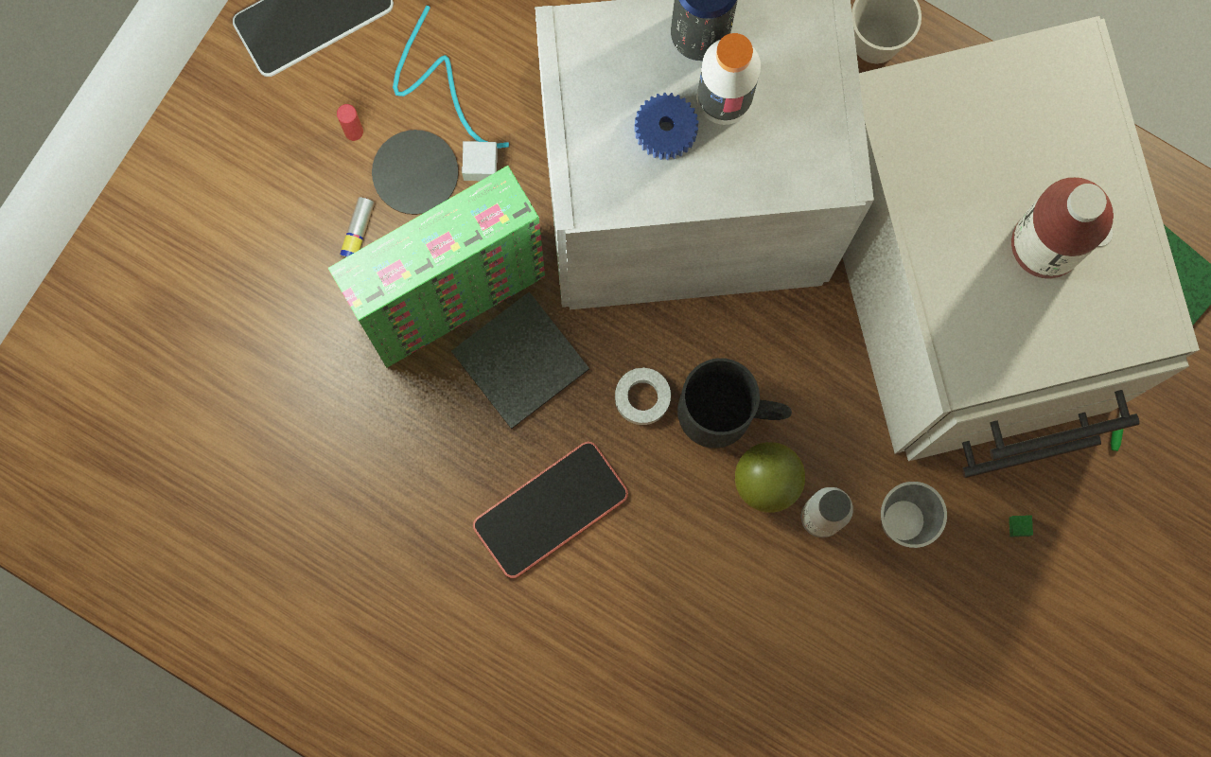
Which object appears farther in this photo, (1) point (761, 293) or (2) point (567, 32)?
(1) point (761, 293)

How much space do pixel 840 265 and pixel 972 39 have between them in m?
0.284

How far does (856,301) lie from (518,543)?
0.431 m

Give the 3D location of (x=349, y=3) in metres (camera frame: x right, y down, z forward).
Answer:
(-0.272, -0.398, 2.430)

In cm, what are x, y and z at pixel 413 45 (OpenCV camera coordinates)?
(-20.4, -35.3, 243.2)

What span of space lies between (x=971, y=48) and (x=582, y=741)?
2.610ft

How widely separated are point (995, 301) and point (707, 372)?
374mm

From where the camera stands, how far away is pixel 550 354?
2.376 metres

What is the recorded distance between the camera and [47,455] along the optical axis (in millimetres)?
2366

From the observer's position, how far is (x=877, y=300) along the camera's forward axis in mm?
2250

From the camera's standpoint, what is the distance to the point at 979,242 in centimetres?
207.0

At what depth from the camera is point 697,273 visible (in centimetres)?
226.3

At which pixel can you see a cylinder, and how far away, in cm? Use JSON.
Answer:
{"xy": [350, 122], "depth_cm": 234.4}

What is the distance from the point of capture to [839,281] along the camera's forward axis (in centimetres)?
239.8

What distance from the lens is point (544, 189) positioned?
2.410 metres

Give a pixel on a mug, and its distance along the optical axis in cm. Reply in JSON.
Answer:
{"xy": [723, 403], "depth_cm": 237.5}

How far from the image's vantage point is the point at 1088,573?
7.729ft

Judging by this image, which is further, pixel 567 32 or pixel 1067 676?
pixel 1067 676

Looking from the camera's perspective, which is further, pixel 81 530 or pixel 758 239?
pixel 81 530
